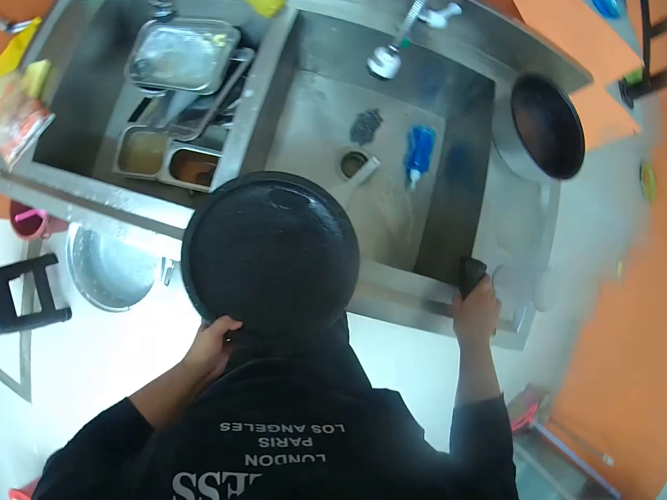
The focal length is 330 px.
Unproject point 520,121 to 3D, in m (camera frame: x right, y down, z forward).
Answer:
(0.425, -0.270, 0.589)

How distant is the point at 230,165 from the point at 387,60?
13.55 inches

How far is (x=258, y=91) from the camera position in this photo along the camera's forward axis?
57.0 cm

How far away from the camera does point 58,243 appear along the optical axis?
46.34 inches

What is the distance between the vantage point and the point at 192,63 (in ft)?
2.322

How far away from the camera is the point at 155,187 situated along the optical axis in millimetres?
765

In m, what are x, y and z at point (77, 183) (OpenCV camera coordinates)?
(-0.541, -0.141, 0.522)

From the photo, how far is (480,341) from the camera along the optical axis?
0.515 metres

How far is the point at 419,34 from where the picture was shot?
2.025ft

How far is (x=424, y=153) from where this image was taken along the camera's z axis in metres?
0.880

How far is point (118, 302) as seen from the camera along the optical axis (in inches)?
44.46

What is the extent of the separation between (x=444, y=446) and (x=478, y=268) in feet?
1.078

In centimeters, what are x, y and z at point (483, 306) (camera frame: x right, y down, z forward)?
(28.2, 10.5, 55.1)

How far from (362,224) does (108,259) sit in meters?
1.088

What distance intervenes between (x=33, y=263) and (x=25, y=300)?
0.213 metres

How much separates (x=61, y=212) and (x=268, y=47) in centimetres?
56.0

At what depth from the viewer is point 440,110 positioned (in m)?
0.873
